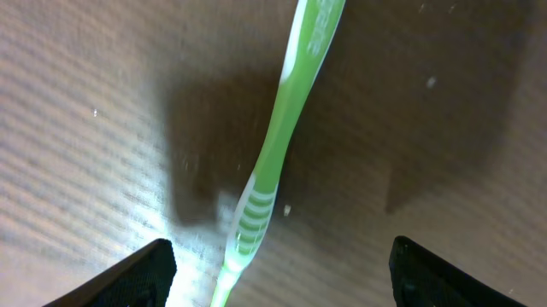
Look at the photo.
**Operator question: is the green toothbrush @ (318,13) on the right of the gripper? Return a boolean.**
true

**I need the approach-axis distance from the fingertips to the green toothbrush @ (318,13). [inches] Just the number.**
0.6

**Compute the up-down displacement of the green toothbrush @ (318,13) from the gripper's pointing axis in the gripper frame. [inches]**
up: 2.9

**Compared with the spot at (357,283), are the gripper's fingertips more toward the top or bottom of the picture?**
top

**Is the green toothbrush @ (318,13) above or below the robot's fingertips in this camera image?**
above

